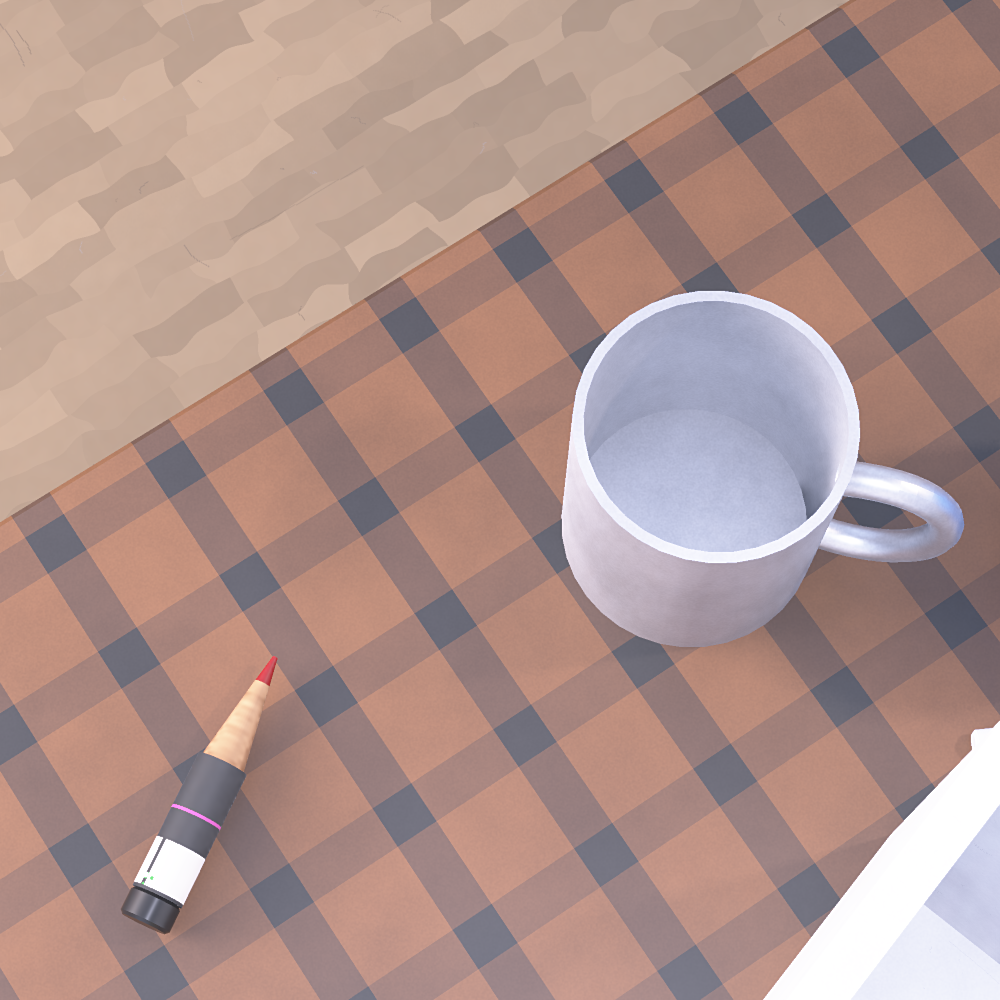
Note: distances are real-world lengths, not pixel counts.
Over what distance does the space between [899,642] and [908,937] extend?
0.089 m

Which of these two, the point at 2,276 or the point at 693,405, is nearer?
the point at 693,405

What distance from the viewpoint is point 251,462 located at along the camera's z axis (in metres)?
0.772

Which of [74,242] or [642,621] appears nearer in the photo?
[642,621]

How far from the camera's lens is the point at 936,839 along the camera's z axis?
22.39 inches

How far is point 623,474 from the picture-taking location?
2.519ft

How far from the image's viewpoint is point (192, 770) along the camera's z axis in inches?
28.79

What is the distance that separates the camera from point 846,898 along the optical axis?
0.689 m

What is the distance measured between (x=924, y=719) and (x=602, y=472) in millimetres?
123

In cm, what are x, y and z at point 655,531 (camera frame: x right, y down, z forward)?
(4.7, 1.0, 76.3)

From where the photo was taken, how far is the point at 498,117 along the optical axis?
167.0 centimetres

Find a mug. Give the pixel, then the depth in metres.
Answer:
(722,470), 0.768 metres

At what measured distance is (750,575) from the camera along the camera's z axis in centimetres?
68.2

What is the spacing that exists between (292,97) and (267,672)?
987 millimetres

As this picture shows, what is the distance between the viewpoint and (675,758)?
29.38 inches

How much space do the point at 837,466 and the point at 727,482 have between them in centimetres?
7.6

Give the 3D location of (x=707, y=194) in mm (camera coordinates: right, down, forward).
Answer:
(66, -98, 800)

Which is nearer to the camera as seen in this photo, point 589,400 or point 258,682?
point 589,400
